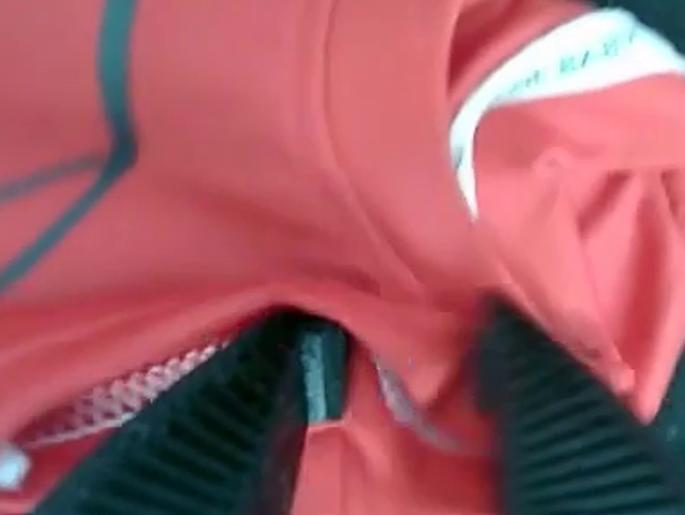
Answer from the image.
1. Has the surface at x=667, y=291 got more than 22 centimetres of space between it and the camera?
No.
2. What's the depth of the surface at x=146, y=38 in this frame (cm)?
11.7 centimetres.
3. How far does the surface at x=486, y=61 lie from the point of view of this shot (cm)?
11.7 centimetres.
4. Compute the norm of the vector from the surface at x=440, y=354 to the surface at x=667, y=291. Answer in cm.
4.0 centimetres.
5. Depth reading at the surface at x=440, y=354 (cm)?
12.5 centimetres.
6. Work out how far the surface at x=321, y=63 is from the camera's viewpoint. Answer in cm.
11.6 centimetres.
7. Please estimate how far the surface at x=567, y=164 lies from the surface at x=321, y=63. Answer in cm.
4.2 centimetres.
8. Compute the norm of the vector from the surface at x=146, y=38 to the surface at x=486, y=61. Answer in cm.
5.0 centimetres.
